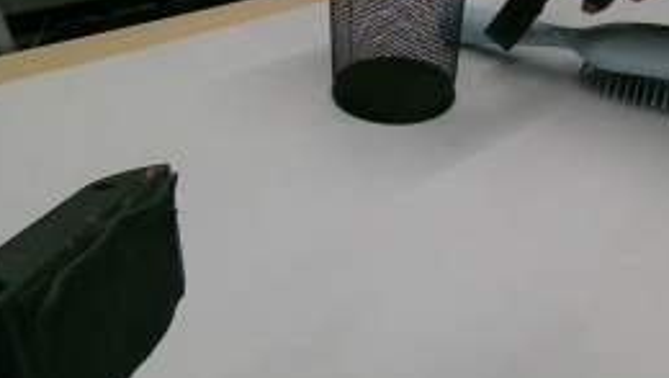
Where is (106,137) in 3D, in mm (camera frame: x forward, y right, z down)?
(342, -131, -30)

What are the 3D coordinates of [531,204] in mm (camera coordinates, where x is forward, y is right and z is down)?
(283, 103, 8)

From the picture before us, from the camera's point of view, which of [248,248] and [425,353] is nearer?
[425,353]

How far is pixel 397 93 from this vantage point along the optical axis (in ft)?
1.10

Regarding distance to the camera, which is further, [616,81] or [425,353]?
[616,81]

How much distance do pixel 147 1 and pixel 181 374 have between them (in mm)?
2129

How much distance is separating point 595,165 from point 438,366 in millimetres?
169

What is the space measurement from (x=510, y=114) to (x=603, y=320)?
16.8cm

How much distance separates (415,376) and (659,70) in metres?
0.26

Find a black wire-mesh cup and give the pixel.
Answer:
(394, 21)

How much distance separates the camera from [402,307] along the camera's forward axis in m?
0.23

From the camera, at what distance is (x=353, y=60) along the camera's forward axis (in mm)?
332

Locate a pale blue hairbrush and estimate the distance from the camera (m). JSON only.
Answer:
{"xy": [654, 55], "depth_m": 0.335}

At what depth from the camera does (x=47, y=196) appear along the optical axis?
30.1 centimetres

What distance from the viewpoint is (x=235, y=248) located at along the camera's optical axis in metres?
0.27

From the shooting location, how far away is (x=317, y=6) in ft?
1.67

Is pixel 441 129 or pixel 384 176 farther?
pixel 441 129

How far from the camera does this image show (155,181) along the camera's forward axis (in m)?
0.09

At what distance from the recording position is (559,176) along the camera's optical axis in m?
0.30
